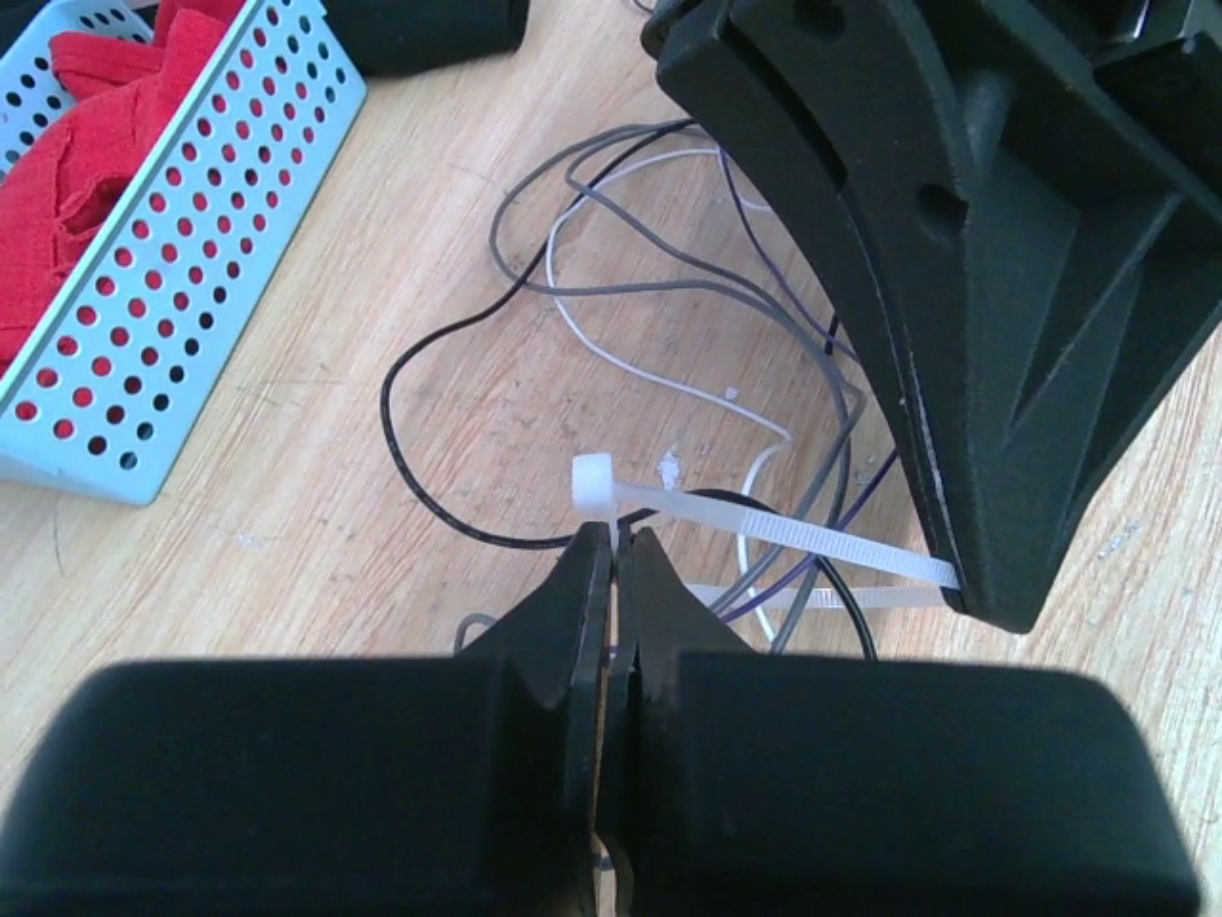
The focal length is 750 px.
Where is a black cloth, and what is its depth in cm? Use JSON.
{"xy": [388, 37], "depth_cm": 41.3}
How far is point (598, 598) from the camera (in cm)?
10.2
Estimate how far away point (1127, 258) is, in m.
0.123
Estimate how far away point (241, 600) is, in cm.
30.1
